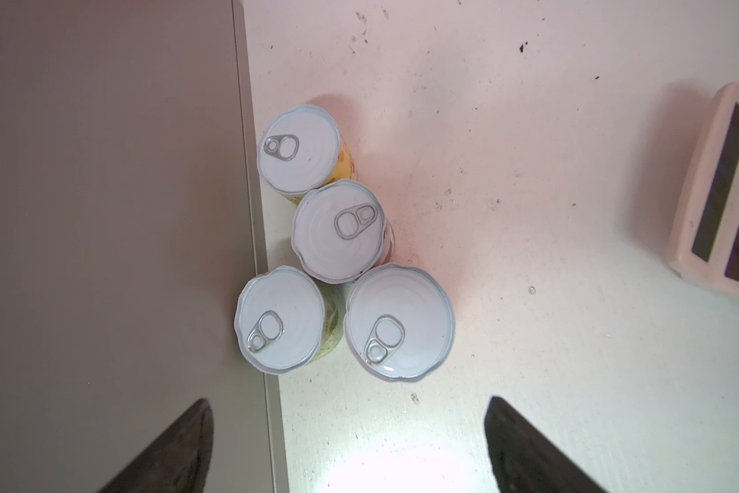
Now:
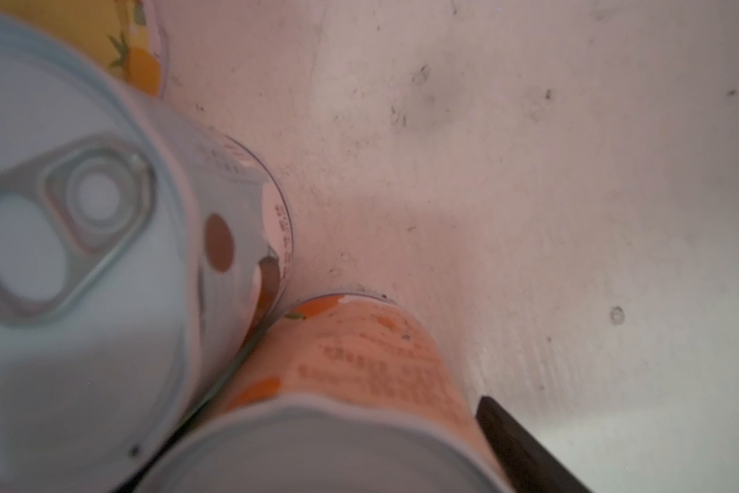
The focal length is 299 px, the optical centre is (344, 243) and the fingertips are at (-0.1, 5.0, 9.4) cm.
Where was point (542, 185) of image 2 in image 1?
[496, 234]
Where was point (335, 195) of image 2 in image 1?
[412, 232]
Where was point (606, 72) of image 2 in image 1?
[520, 194]
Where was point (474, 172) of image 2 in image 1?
[468, 227]
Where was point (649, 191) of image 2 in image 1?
[542, 240]
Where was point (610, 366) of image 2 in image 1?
[531, 313]
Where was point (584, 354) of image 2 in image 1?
[518, 306]
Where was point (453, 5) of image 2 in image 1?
[461, 169]
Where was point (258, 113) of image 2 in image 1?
[386, 201]
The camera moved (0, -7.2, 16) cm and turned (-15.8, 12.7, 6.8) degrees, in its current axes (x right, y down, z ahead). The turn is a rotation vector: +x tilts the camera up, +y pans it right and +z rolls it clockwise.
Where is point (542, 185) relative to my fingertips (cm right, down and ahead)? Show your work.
Same point in image 1: (496, 234)
Lens distortion: small
With the camera's turn undone = (496, 234) rotated by (15.8, -12.7, -6.8) degrees = (419, 139)
Disparity in x = 419 - 542 = -123 px
Pixels from centre = 419 - 344 = 75 px
Depth = (focal length * move right - pixels from centre * move ahead) / disparity = (299 * 0 - 75 * 16) / (-123) = (0 - 1200) / (-123) = -1200 / (-123) = 9.8 cm
Right of the camera = (x - centre x) * depth / focal length = (542 - 344) * 9.8 / 299 = 6.5 cm
Down from the camera = (y - centre y) * depth / focal length = (185 - 243) * 9.8 / 299 = -1.9 cm
Offset = (right, down, depth) - fingertips = (6.5, -1.9, 9.8) - (-0.1, 5.0, 9.4) = (6.6, -6.9, 0.4) cm
If I closed now, would that point be between the fingertips? no
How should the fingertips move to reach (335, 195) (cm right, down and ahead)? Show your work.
Same point in image 1: (412, 232)
Lens distortion: small
With the camera's turn undone = (412, 232) rotated by (15.8, -12.7, -6.8) degrees = (339, 143)
Disparity in y = 143 - 195 = -52 px
Pixels from centre = 143 - 243 = -100 px
Depth = (focal length * move down - pixels from centre * move ahead) / disparity = (299 * (-7.2) - (-100) * 16) / (-52) = (-2152.8 - (-1600)) / (-52) = -552.8 / (-52) = 10.6 cm
Right of the camera = (x - centre x) * depth / focal length = (335 - 344) * 10.6 / 299 = -0.3 cm
Down from the camera = (y - centre y) * depth / focal length = (195 - 243) * 10.6 / 299 = -1.7 cm
Offset = (right, down, depth) - fingertips = (-0.3, -1.7, 10.6) - (-0.1, 5.0, 9.4) = (-0.2, -6.7, 1.2) cm
If I closed now, would that point be between the fingertips? no
